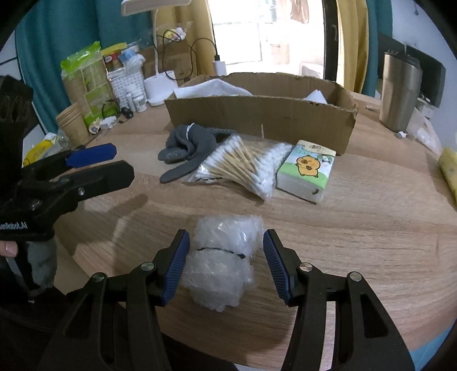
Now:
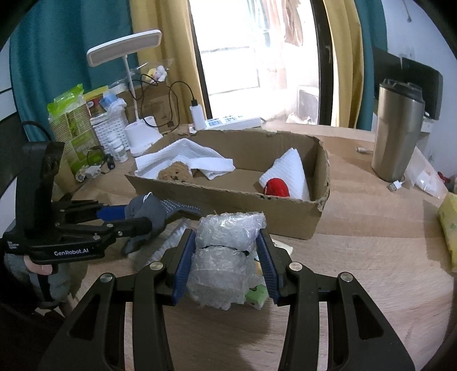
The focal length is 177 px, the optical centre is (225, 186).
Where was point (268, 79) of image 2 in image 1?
[271, 54]
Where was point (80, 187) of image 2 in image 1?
[94, 138]
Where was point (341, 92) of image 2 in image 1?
[346, 66]
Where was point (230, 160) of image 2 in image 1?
hidden
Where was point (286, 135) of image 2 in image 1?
[311, 79]
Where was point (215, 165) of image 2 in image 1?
hidden
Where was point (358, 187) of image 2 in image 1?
[370, 130]
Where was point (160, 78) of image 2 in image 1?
[181, 36]
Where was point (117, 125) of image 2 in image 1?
[136, 78]
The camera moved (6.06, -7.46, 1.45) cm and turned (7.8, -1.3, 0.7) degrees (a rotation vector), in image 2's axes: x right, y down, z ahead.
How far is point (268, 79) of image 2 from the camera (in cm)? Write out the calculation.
Same point in image 1: (271, 54)
Lens distortion: too large to triangulate
Estimated depth ≈ 201.0 cm
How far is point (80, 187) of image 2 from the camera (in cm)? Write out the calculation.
Same point in image 1: (94, 138)
Lens distortion: too large to triangulate
Estimated depth ≈ 35.8 cm
